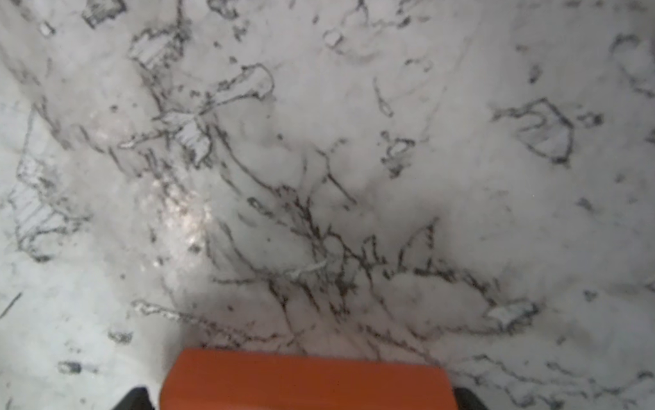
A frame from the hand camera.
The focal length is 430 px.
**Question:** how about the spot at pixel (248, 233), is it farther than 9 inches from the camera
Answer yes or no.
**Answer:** No

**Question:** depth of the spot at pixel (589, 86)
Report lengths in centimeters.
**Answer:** Roughly 8.2 centimeters

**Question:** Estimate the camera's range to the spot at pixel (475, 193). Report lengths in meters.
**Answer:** Roughly 0.089 meters

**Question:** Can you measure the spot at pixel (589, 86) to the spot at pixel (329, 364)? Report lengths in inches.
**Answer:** Roughly 2.9 inches

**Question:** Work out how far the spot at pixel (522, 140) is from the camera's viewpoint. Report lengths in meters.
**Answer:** Roughly 0.086 meters

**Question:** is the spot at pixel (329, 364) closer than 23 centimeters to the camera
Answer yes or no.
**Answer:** Yes

